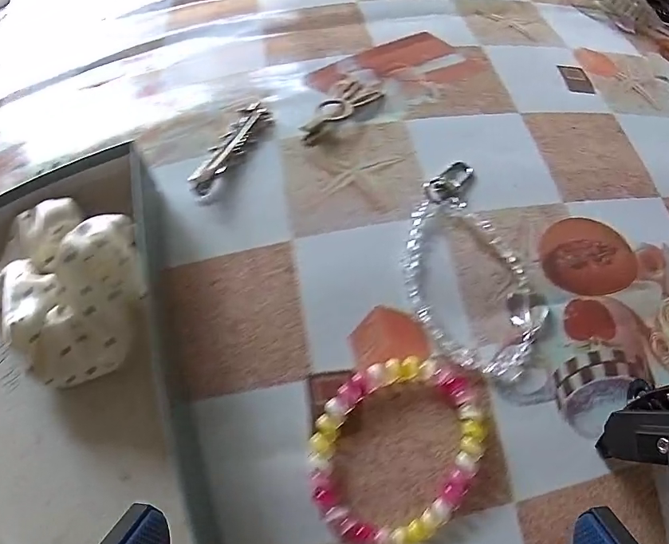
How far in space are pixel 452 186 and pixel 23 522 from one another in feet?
0.814

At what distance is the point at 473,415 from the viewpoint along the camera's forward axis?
0.563ft

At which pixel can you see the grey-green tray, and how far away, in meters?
[153, 270], 0.190 meters

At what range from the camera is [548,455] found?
0.170 m

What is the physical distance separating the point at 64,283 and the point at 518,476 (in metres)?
0.185

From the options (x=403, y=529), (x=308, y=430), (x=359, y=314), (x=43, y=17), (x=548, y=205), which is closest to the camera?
(x=403, y=529)

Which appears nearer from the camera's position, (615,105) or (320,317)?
(320,317)

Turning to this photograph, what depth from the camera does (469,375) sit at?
7.37 inches

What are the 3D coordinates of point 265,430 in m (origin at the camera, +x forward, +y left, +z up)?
(0.181, 0.027, -0.060)

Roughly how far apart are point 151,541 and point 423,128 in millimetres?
224

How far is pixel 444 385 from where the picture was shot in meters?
0.181

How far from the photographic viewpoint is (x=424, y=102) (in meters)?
0.259

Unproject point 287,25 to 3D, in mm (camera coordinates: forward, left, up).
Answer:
(300, 33, 166)

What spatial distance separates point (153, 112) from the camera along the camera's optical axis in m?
0.268

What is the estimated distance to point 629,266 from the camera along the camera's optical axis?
0.682 feet

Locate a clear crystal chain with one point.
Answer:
[473, 282]

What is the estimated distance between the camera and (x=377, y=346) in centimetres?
19.5

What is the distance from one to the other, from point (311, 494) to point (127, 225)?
13.5 cm
